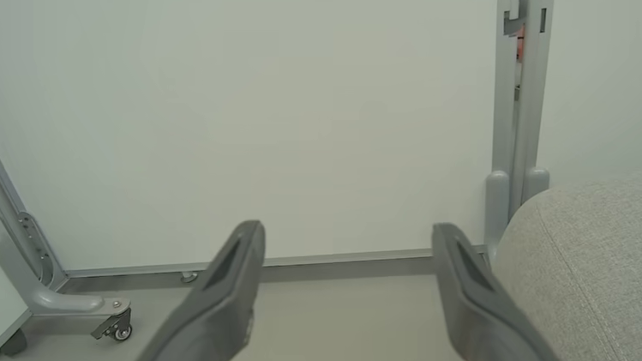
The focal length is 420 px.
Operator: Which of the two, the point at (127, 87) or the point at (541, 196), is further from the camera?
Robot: point at (127, 87)
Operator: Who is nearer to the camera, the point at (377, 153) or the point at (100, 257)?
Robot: point at (377, 153)
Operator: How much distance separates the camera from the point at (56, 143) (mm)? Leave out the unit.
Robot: 811
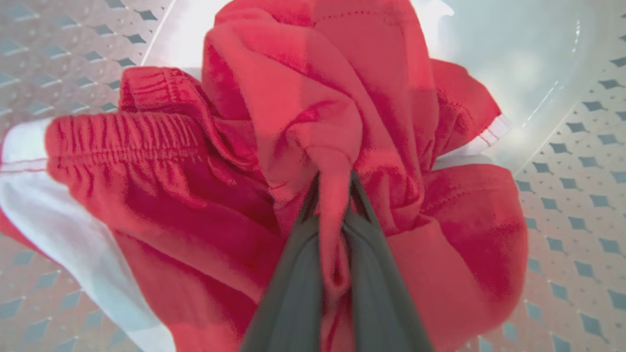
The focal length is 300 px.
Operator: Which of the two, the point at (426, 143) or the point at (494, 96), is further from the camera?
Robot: point at (494, 96)
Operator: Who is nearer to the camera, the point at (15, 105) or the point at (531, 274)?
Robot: point at (15, 105)
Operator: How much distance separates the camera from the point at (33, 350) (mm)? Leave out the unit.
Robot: 110
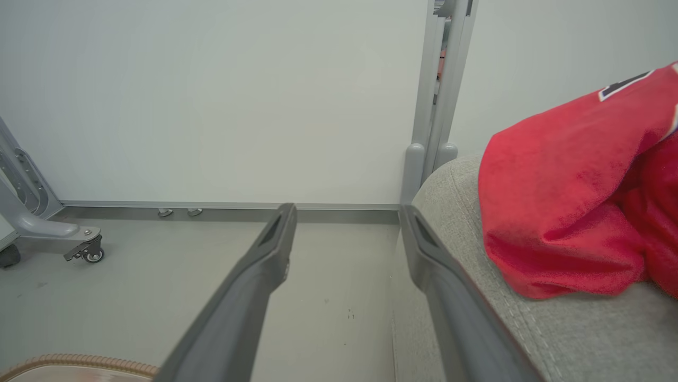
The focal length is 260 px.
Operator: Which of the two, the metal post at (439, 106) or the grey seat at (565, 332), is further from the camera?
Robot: metal post
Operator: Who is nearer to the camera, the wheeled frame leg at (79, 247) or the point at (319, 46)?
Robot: point at (319, 46)
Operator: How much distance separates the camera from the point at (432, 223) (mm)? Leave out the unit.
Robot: 240
